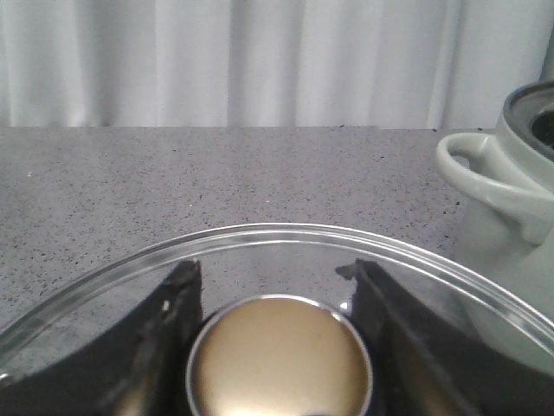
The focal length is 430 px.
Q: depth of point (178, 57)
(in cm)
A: Looks like 55.1cm.
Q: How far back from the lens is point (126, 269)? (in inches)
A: 7.5in.
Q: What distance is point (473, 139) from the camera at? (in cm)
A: Roughly 24.9cm from the viewpoint.
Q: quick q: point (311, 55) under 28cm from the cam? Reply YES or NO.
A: NO
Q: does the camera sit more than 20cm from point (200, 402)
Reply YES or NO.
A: NO
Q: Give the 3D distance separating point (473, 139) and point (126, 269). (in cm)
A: roughly 20.0cm
